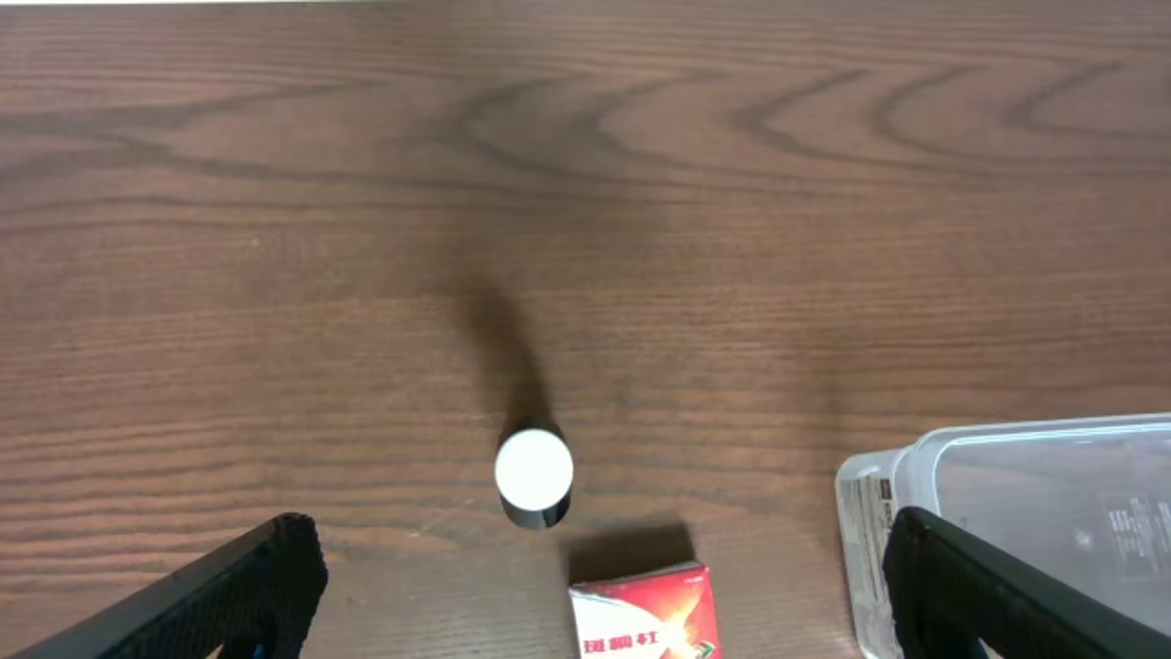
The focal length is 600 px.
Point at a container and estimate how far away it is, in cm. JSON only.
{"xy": [1051, 486], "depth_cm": 35.4}
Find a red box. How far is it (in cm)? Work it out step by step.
Pixel: (644, 615)
Opposite edges: (578, 631), (715, 608)
Apparent size = sqrt((715 - 578)^2 + (631 - 608)^2) = 139 px
Physical size ≈ 6.7 cm
Depth = focal length * physical size / apparent size = 600 * 6.7 / 139 = 28.9 cm
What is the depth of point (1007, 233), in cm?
39.5
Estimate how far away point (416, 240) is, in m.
0.358
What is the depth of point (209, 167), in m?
0.359
